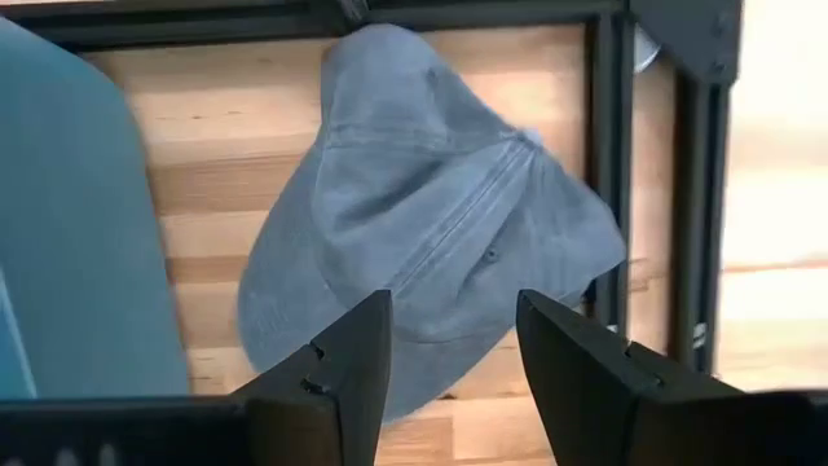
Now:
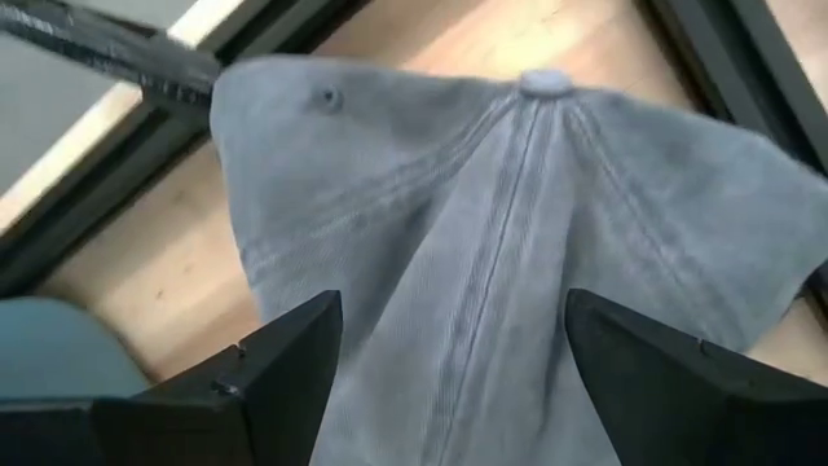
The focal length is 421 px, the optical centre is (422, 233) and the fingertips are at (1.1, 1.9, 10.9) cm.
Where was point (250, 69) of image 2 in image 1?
[406, 35]
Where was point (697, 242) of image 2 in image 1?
[567, 240]
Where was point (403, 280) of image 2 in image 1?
[417, 192]
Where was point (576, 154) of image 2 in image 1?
[528, 180]
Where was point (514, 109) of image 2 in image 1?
[511, 141]
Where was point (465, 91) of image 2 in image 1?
[489, 116]
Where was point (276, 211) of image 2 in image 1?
[375, 114]
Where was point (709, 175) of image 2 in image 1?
[583, 217]
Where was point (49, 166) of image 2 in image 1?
out of view
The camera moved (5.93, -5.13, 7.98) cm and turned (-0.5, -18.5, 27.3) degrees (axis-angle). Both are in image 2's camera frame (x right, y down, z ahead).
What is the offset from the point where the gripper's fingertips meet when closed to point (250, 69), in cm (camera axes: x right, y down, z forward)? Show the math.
Match in image 1: (406, 35)
Lens distortion: small
With the camera's turn undone = (406, 35) rotated by (0.5, 18.5, -27.3) degrees = (447, 27)
Parallax in x = 447 - 250 = 197 px
Pixels from centre = 447 - 422 = 25 px
Depth = (focal length * move right - pixels from centre * move ahead) / parallax = (421 * 5.93 - 25 * 7.98) / 197 = (2496.53 - 199.5) / 197 = 2297.03 / 197 = 11.7 cm
Right of the camera = (x - centre x) * depth / focal length = (250 - 422) * 11.7 / 421 = -4.8 cm
Down from the camera = (y - centre y) * depth / focal length = (69 - 233) * 11.7 / 421 = -4.6 cm
Offset = (right, down, depth) - fingertips = (-4.8, -4.6, 11.7) - (1.1, 1.9, 10.9) = (-5.9, -6.5, 0.8) cm
Between the fingers? no
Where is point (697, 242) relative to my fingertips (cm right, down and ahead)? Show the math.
Match in image 1: (567, 240)
Lens distortion: small
With the camera's turn undone = (567, 240) rotated by (0.5, 18.5, -27.3) degrees = (722, 122)
Parallax in y = 122 - 242 = -120 px
Pixels from centre = 122 - 233 = -111 px
Depth = (focal length * move down - pixels from centre * move ahead) / parallax = (421 * (-5.13) - (-111) * 7.98) / (-120) = (-2159.73 - (-885.78)) / (-120) = -1273.95 / (-120) = 10.6 cm
Right of the camera = (x - centre x) * depth / focal length = (697 - 422) * 10.6 / 421 = 6.9 cm
Down from the camera = (y - centre y) * depth / focal length = (242 - 233) * 10.6 / 421 = 0.2 cm
Offset = (right, down, depth) - fingertips = (6.9, 0.2, 10.6) - (1.1, 1.9, 10.9) = (5.8, -1.7, -0.3) cm
Between the fingers? no
